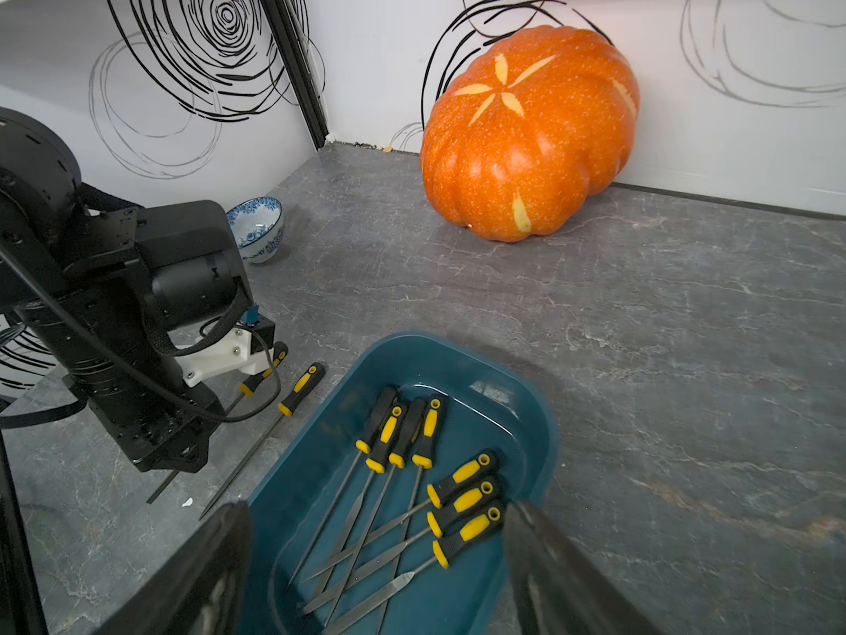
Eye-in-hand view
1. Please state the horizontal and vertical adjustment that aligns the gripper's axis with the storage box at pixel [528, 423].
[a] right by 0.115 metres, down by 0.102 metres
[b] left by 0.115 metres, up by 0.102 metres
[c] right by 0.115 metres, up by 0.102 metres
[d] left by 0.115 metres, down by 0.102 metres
a
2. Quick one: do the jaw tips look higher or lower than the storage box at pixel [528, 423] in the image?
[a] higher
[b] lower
b
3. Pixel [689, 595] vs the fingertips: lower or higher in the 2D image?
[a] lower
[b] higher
a
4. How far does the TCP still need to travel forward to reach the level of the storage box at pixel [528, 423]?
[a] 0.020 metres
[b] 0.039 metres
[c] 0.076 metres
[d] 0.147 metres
d
